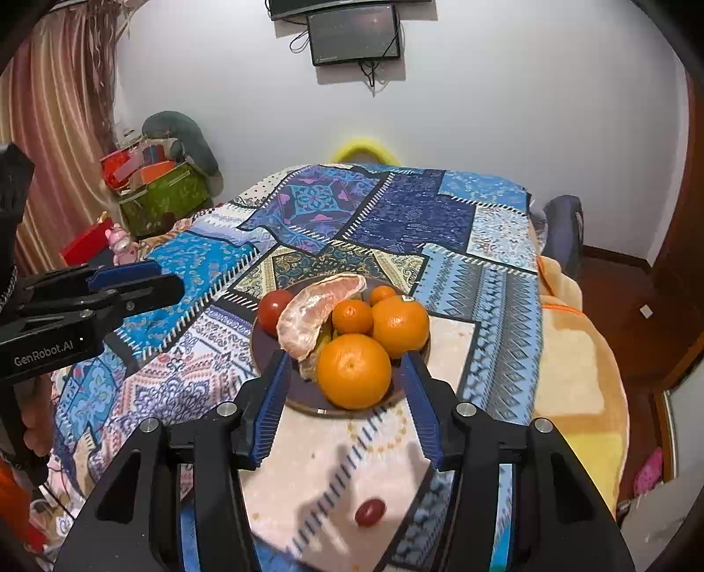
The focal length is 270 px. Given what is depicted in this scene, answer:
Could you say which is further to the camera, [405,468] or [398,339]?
[398,339]

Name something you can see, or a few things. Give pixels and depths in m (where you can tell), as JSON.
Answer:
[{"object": "red tomato", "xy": [274, 306], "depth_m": 0.284}, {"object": "screen", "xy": [353, 38]}, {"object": "dark round plate", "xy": [303, 395], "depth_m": 0.243}, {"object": "small dark red grape", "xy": [370, 512], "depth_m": 0.158}, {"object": "peeled pomelo wedge", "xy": [312, 316], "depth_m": 0.257}]

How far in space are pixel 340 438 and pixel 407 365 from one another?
0.498 feet

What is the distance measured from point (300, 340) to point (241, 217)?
38.1cm

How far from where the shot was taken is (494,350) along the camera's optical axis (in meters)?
0.262

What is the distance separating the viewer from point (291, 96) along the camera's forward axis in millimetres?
1089

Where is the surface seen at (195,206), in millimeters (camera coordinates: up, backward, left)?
(526, -1445, 913)

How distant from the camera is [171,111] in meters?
1.113

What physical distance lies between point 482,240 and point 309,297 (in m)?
0.316

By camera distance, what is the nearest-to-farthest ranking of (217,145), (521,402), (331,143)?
(521,402), (331,143), (217,145)

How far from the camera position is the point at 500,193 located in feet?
1.503

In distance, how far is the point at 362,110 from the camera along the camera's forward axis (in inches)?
42.66

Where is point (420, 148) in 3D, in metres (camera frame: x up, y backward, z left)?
(0.689, -1.147, -0.371)

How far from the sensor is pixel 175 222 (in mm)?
1034

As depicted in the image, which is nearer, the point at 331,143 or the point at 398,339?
the point at 398,339

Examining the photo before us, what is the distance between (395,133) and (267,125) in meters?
0.673

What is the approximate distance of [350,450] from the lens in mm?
210

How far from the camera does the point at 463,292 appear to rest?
337 mm
